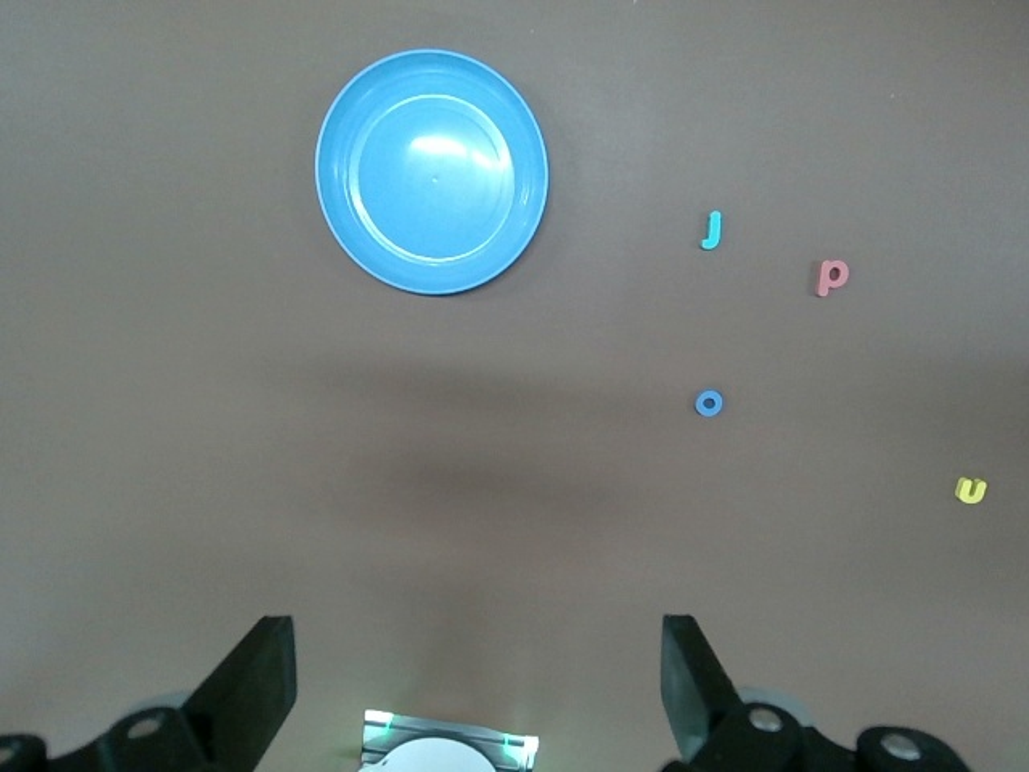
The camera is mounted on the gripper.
If an object at the centre and the pink letter were listed from right to left, would the pink letter be listed after or before the centre object?
(A) after
(B) before
B
If one sentence says the pink letter is not left of centre and another says the pink letter is not right of centre, which sentence is correct, the first or the second?
(A) the second
(B) the first
B
